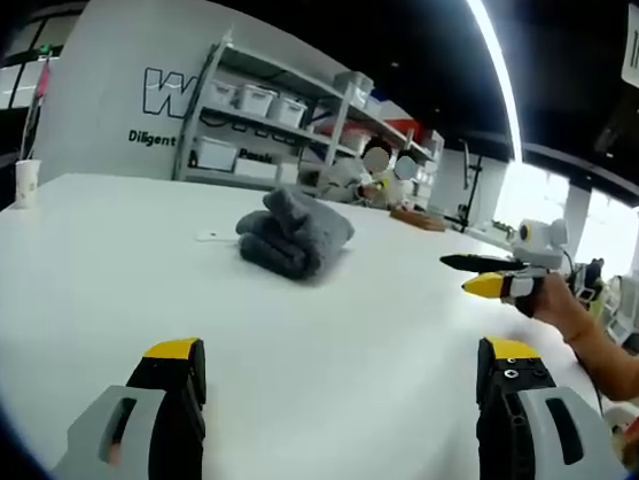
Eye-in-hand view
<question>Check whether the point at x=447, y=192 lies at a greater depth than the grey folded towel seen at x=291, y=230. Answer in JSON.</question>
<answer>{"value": true}</answer>
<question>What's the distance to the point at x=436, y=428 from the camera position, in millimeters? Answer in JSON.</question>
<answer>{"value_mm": 112}</answer>
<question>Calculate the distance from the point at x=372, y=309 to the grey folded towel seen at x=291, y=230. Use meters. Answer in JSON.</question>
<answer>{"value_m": 0.134}</answer>
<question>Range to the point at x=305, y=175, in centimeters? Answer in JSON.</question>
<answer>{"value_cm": 301.6}</answer>
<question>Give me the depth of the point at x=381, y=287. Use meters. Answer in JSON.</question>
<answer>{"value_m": 0.337}</answer>
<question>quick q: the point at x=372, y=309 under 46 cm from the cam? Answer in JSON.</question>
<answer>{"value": true}</answer>
